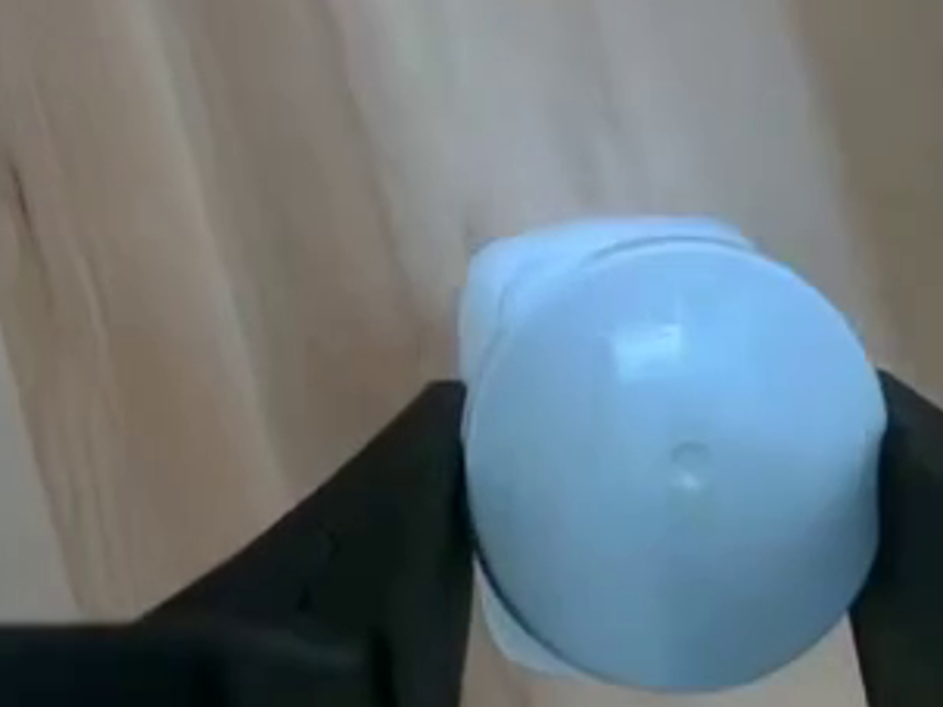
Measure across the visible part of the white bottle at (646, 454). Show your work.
Physical size ≈ 3.5 cm
Edges: (468, 454), (876, 454)
Apparent size = 876 − 468 = 408 px
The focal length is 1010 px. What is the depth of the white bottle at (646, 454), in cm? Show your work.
Depth = focal length × physical size ÷ apparent size = 1010 × 3.5 ÷ 408 = 8.7 cm
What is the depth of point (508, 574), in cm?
8.3
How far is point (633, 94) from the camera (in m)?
0.214
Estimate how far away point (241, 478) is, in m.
0.197
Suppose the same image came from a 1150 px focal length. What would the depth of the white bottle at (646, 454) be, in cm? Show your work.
Depth = focal length × physical size ÷ apparent size = 1150 × 3.5 ÷ 408 = 9.9 cm
